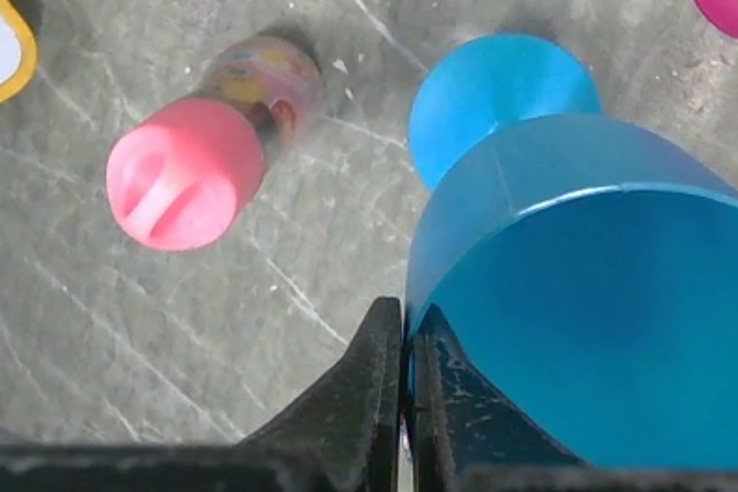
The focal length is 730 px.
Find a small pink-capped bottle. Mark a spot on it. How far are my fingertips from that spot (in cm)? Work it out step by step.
Where the fingertips would meet: pixel (422, 314), depth ≈ 14.9 cm
Small pink-capped bottle: pixel (184, 171), depth ≈ 21.5 cm
Ahead = object depth - fingertip depth = 21.5 - 14.9 = 6.6 cm
Right of the fingertips ≈ -7.0 cm
Down from the fingertips ≈ -3.4 cm
Total distance = √(ahead² + right² + down²) = √(6.6² + (-7.0)² + (-3.4)²) = 10.2 cm
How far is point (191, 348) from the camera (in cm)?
40.9
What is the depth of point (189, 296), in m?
0.39
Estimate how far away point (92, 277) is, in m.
0.39
